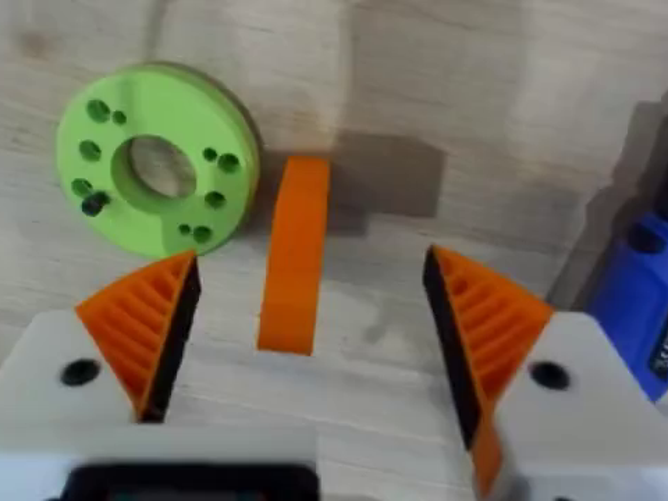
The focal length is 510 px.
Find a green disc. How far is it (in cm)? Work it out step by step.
Position in the image: (156, 99)
Endpoints: (57, 160), (258, 160)
Apparent size = 258 - 57 = 201 px
Actual size ~ 8.8 cm
Depth = focal length * actual size / apparent size = 510 * 8.8 / 201 = 22.3 cm
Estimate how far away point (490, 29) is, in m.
0.20
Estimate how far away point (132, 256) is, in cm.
26.9
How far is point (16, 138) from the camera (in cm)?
24.0
